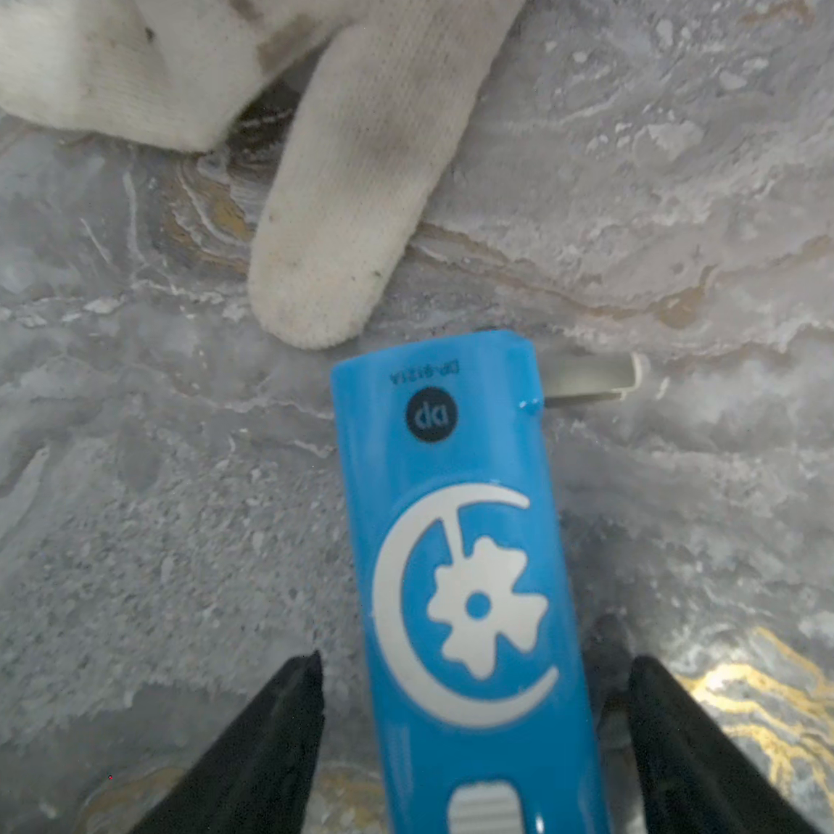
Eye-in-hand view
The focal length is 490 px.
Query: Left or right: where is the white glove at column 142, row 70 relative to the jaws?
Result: Left
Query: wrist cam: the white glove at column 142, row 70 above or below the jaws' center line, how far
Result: 10.2 centimetres up
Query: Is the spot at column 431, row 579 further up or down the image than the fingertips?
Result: Up
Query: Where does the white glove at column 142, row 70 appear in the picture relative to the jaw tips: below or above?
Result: Above
